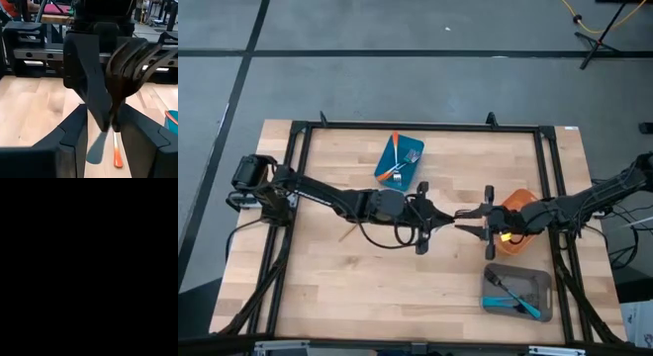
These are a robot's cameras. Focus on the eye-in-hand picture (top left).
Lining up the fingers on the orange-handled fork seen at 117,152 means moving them 0.058 metres right and 0.215 metres down.
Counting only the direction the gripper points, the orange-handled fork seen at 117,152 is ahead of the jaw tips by 0.215 metres.
